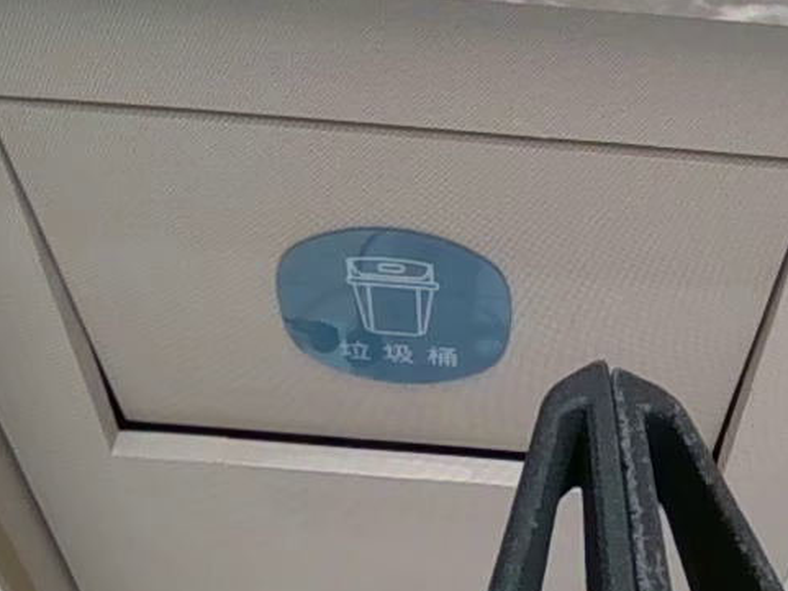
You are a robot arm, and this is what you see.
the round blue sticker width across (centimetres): 9.8
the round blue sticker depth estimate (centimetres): 44.6
